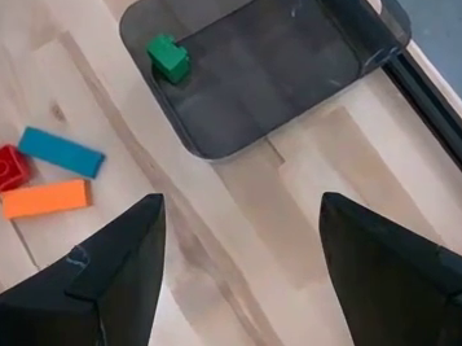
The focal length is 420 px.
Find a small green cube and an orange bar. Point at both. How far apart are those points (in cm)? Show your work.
Small green cube: pixel (167, 55), depth ≈ 36.0 cm
Orange bar: pixel (66, 196), depth ≈ 36.0 cm
Gap across the image ≈ 14.9 cm
Depth gap = 36.0 - 36.0 = 0.0 cm
Straight-line distance = √(gap across the image² + depth gap²) = √(14.9² + 0.0²) = 14.9 cm
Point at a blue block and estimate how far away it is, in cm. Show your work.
Pixel: (43, 145)
Opposite edges: (21, 137), (98, 167)
Size in the image = √((98 - 21)² + (167 - 137)²) = 83 px
Actual size ≈ 7.5 cm
Depth = focal length · actual size / size in the image = 420 · 7.5 / 83 = 38.0 cm
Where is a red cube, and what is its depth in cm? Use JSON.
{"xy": [3, 166], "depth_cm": 36.2}
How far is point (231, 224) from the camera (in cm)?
36.8
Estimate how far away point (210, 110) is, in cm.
38.8
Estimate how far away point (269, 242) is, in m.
0.364
